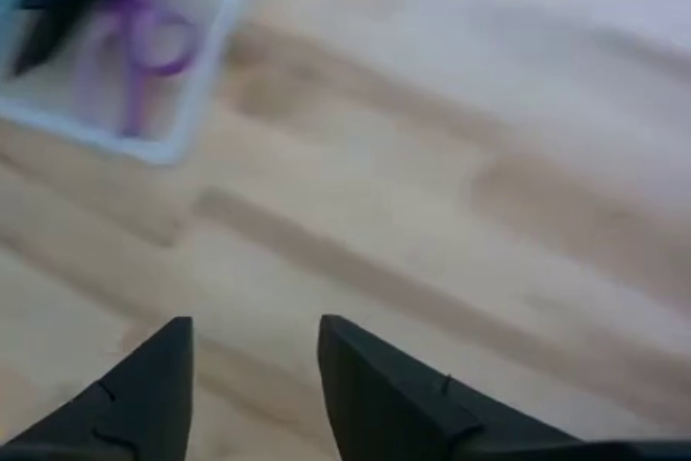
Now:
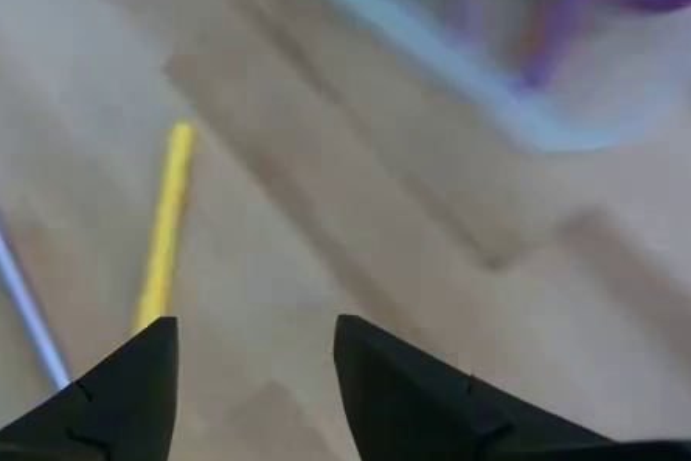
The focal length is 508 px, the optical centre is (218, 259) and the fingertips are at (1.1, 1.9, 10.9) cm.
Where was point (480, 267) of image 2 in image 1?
[161, 249]
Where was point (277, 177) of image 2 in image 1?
[19, 242]
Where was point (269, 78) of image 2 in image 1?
out of view
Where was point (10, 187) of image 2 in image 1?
out of view
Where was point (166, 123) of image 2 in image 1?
out of view
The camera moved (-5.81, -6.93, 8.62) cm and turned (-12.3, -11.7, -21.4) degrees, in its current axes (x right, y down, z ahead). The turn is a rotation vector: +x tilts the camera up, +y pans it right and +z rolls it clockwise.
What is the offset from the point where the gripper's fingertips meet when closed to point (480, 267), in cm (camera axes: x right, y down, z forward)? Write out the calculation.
In image 1: (161, 249)
Lens distortion: small
Without the rotation = (161, 249) rotated by (12.3, 11.7, 21.4) degrees = (292, 139)
Disparity in x = 292 - 480 = -188 px
Pixels from centre = 292 - 218 = 74 px
Depth = (focal length * move right - pixels from centre * move ahead) / disparity = (508 * (-5.81) - 74 * 8.62) / (-188) = (-2951.48 - 637.88) / (-188) = -3589.36 / (-188) = 19.1 cm
Right of the camera = (x - centre x) * depth / focal length = (480 - 218) * 19.1 / 508 = 9.9 cm
Down from the camera = (y - centre y) * depth / focal length = (267 - 259) * 19.1 / 508 = 0.3 cm
Offset = (right, down, depth) - fingertips = (9.9, 0.3, 19.1) - (1.1, 1.9, 10.9) = (8.8, -1.6, 8.2) cm
Between the fingers? no
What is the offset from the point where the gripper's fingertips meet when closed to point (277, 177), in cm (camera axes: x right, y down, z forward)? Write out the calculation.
In image 1: (19, 242)
Lens distortion: small
Without the rotation = (19, 242) rotated by (12.3, 11.7, 21.4) degrees = (163, 84)
Disparity in x = 163 - 277 = -114 px
Pixels from centre = 163 - 218 = -55 px
Depth = (focal length * move right - pixels from centre * move ahead) / disparity = (508 * (-5.81) - (-55) * 8.62) / (-114) = (-2951.48 - (-474.1)) / (-114) = -2477.38 / (-114) = 21.7 cm
Right of the camera = (x - centre x) * depth / focal length = (277 - 218) * 21.7 / 508 = 2.5 cm
Down from the camera = (y - centre y) * depth / focal length = (177 - 259) * 21.7 / 508 = -3.5 cm
Offset = (right, down, depth) - fingertips = (2.5, -3.5, 21.7) - (1.1, 1.9, 10.9) = (1.4, -5.4, 10.8) cm
Between the fingers? no
